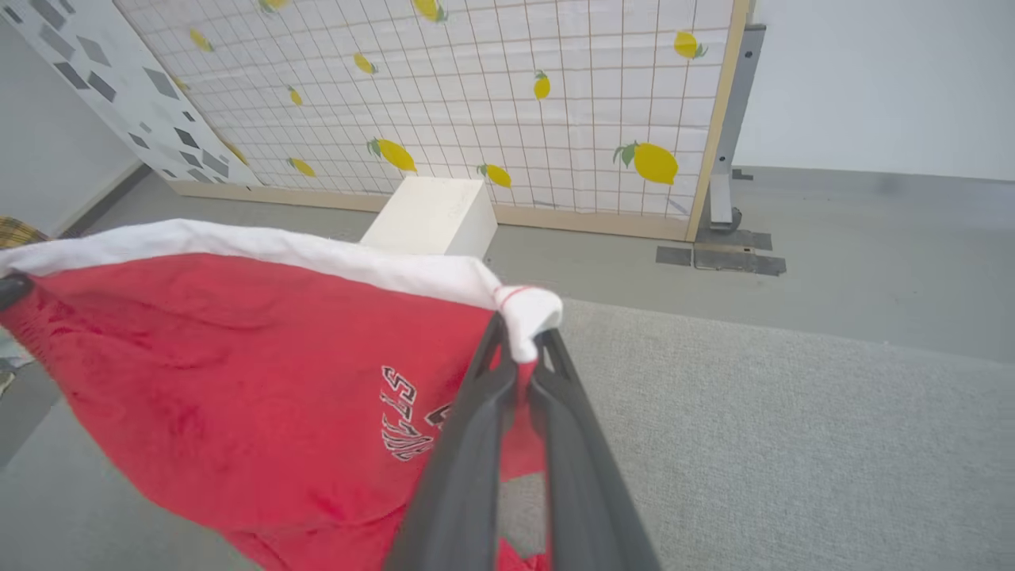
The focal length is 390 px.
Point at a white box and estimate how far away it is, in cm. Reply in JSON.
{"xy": [432, 219], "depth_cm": 85.2}
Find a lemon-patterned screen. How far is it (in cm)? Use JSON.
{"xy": [515, 103], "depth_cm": 72.4}
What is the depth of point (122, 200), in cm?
159.4
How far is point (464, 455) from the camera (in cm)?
6.5
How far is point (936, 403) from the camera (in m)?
0.277
